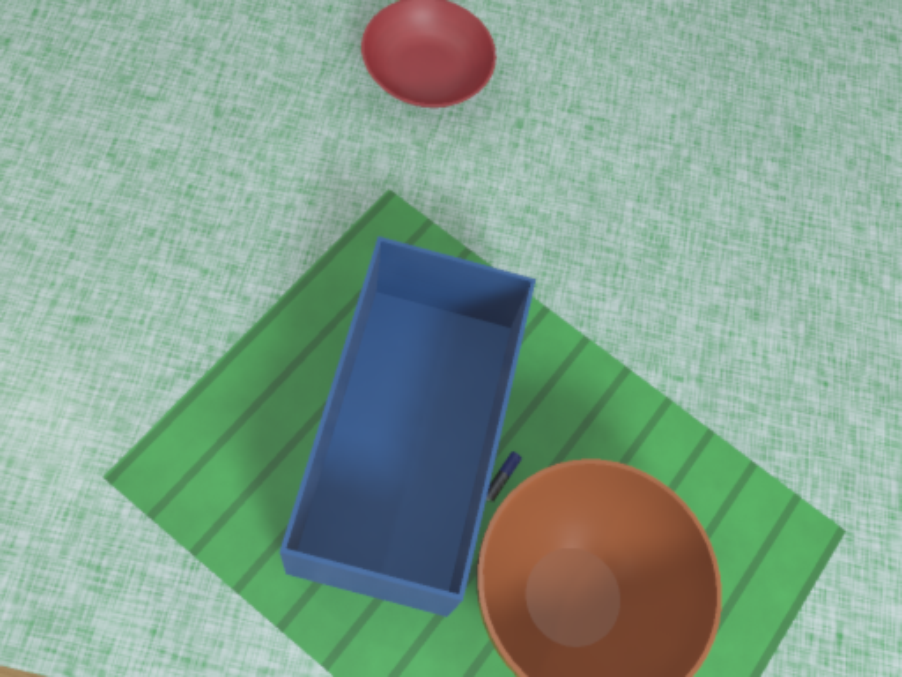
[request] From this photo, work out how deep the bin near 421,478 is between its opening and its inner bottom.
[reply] roughly 0.091 metres
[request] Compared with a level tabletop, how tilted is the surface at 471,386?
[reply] roughly 0 deg
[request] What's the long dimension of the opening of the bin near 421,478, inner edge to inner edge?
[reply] roughly 0.243 metres
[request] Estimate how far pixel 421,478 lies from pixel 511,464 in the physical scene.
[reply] roughly 0.073 metres
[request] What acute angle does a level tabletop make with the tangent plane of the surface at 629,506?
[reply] roughly 62 deg
